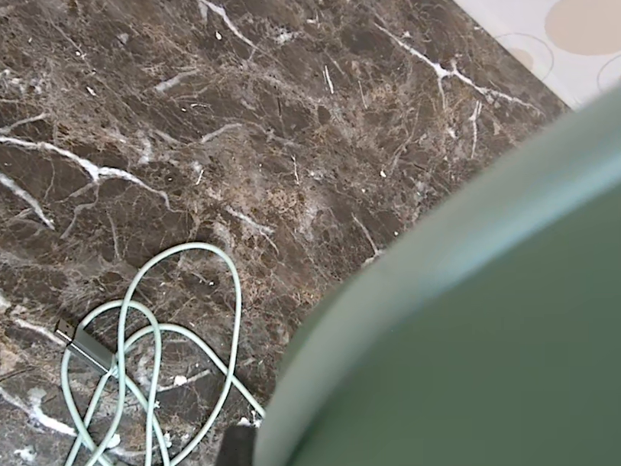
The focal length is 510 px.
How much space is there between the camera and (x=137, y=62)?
38.4cm

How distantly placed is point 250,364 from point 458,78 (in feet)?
1.262

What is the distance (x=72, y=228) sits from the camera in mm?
354

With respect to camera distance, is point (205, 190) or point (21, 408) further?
point (205, 190)

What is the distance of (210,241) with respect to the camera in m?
0.413

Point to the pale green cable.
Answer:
(129,389)

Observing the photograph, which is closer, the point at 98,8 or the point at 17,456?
the point at 17,456

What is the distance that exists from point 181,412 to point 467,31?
0.501 metres

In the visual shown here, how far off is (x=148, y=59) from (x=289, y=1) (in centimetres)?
15.6

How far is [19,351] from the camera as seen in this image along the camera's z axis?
1.094 feet

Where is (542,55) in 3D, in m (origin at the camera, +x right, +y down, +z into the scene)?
(0.294, -0.214, 0.660)

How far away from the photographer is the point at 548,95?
2.284ft

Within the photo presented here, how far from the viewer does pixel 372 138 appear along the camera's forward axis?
0.517m

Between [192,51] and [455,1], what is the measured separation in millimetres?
358

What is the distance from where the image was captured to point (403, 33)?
0.552 m

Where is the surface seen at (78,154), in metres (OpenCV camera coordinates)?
(-0.170, -0.054, 0.358)

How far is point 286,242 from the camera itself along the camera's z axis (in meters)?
0.454
